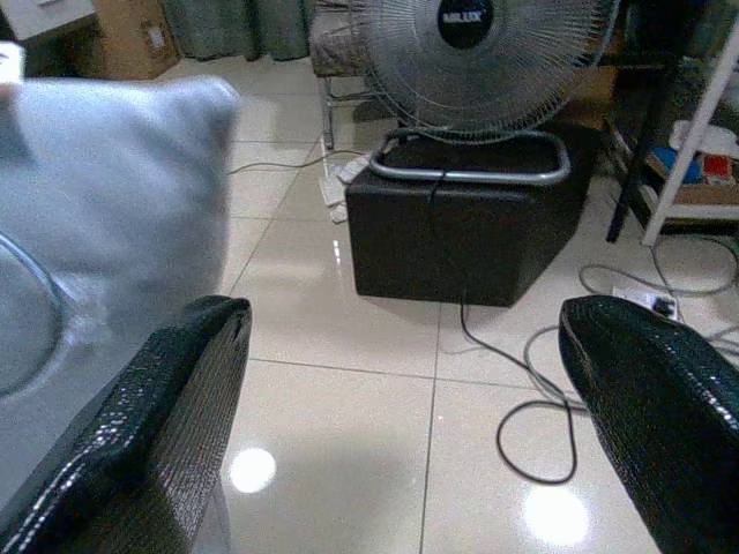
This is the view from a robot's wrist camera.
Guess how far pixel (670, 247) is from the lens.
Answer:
1171 millimeters
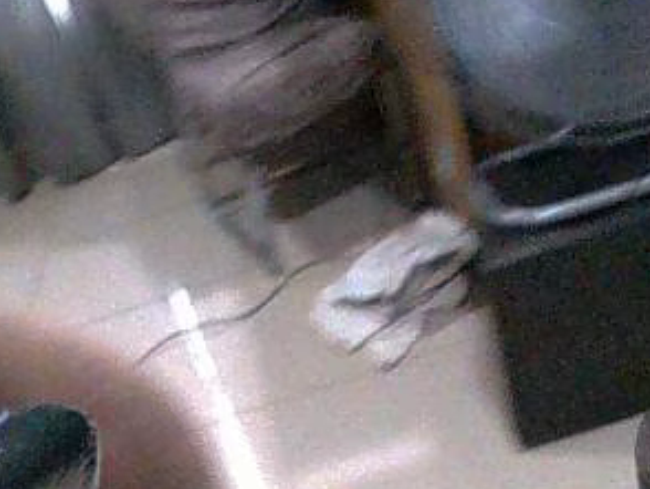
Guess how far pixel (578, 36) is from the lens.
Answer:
1080 millimeters
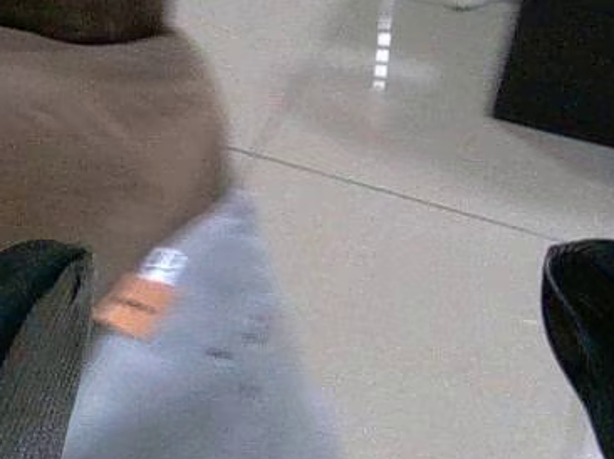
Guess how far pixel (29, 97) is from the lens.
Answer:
638 millimeters
